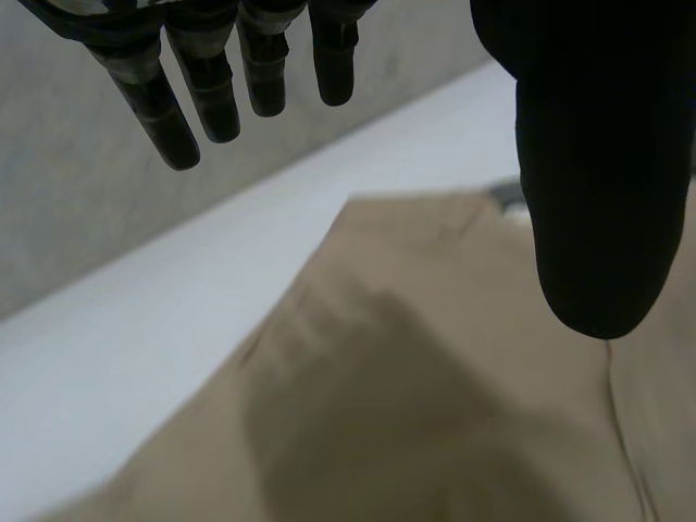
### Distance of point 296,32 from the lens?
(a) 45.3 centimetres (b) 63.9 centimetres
b

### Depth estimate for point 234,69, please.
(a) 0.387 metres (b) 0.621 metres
b

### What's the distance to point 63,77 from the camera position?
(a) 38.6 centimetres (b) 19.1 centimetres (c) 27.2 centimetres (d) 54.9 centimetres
d

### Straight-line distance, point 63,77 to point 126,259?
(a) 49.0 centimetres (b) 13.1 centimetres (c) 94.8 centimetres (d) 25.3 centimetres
d

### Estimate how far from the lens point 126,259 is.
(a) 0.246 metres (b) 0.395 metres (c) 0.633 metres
c

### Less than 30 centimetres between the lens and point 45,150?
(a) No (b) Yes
a

